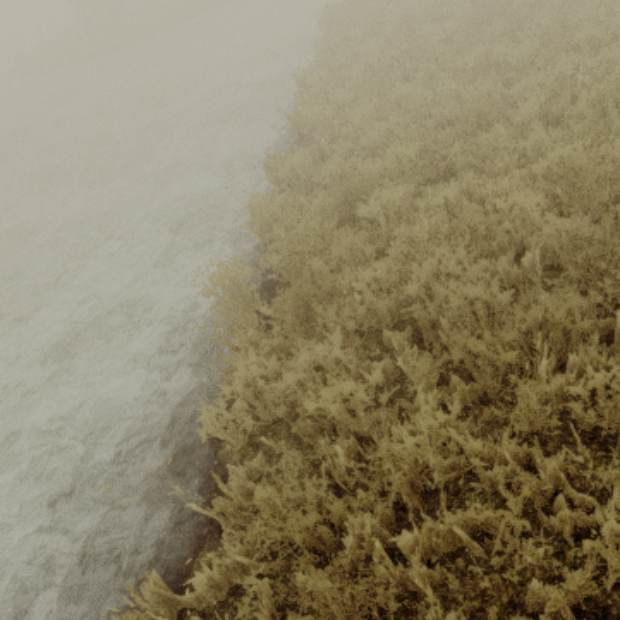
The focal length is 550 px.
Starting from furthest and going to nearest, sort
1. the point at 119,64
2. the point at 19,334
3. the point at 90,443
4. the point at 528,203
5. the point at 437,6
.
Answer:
1. the point at 119,64
2. the point at 437,6
3. the point at 19,334
4. the point at 90,443
5. the point at 528,203

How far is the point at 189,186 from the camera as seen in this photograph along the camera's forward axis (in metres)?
11.0

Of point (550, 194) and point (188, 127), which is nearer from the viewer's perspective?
point (550, 194)

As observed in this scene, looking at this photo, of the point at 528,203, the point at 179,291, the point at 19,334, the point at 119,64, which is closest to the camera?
the point at 528,203

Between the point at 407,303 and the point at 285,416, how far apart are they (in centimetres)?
156

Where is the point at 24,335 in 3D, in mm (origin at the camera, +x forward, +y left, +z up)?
(8510, 3923, -419)

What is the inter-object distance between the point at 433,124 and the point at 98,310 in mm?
5504

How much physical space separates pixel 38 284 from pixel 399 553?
8.30m

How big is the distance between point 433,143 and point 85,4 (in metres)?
32.0

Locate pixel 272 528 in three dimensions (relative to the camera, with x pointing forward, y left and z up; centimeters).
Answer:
(360, 23, -145)

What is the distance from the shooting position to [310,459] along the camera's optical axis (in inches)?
172

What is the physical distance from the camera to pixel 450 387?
4.20 metres

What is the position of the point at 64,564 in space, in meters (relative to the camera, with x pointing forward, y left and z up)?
(4.75, 1.98, -2.12)

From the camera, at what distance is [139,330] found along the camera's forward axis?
24.3 ft

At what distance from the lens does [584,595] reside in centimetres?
270

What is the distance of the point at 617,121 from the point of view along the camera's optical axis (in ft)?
18.2

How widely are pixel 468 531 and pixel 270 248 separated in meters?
3.72

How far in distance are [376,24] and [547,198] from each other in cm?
907

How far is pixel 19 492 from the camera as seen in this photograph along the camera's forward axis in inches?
226

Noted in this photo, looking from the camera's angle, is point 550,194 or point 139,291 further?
point 139,291

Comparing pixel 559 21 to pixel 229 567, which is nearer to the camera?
pixel 229 567

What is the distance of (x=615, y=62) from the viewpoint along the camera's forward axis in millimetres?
7142

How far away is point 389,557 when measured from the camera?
11.3ft
